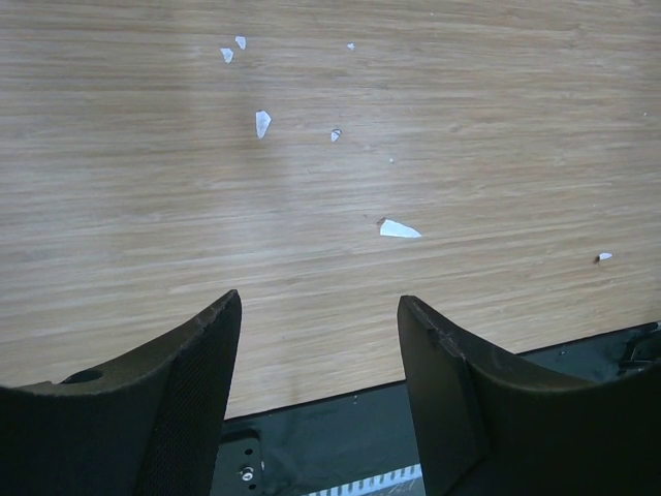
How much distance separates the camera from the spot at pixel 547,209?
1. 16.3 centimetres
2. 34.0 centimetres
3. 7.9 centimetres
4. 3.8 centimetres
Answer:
2
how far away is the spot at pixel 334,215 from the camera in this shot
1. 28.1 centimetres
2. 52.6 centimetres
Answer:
1
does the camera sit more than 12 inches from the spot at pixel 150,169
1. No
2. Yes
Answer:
1
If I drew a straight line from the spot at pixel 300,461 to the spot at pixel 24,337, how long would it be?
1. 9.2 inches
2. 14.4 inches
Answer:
1
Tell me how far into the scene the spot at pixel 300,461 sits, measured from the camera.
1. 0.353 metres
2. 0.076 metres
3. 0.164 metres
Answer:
1
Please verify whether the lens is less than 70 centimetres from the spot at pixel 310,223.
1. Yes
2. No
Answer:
1
